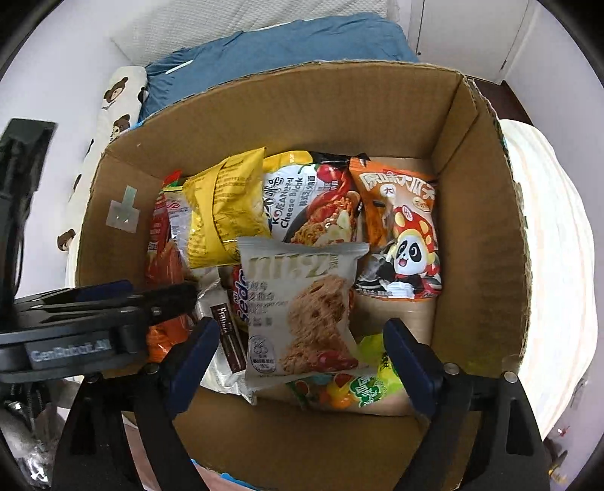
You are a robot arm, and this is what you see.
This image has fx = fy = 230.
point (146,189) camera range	25.7 centimetres
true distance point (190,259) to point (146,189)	15.6 centimetres
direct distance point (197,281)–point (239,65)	125.6 centimetres
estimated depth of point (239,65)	89.4 centimetres
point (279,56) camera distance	88.5 centimetres
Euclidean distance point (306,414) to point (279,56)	139.1 centimetres
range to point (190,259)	19.4 centimetres
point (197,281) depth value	20.6 centimetres
